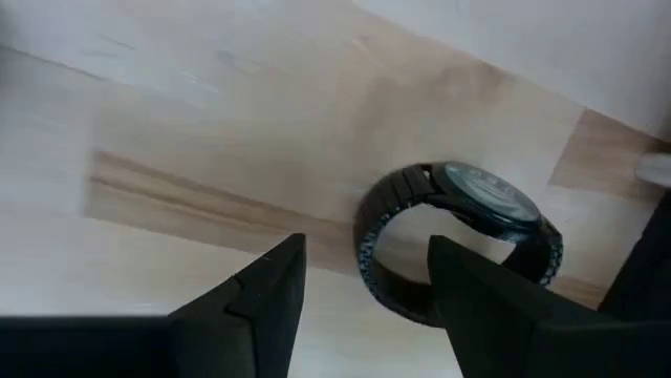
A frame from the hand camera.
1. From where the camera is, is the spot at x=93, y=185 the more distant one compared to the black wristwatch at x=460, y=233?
Nope
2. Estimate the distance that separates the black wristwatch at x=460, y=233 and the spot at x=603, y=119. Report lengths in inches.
~2.8 in
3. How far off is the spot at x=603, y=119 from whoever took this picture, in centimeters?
~13.0 cm
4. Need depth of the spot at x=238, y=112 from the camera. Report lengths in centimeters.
~10.7 cm
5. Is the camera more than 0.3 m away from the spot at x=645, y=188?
Nope
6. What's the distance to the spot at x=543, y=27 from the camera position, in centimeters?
~11.5 cm
